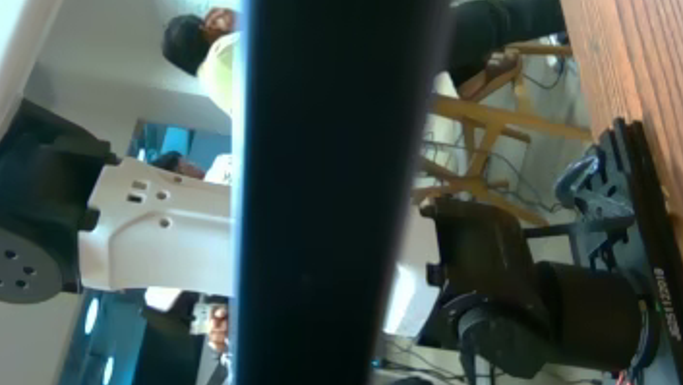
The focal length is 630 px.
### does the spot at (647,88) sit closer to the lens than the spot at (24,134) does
No.

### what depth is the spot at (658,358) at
38.0cm.

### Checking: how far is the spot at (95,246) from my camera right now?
30.8cm.

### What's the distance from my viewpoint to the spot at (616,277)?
40.6cm.

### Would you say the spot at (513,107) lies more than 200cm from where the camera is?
Yes.

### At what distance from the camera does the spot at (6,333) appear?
352.1cm.

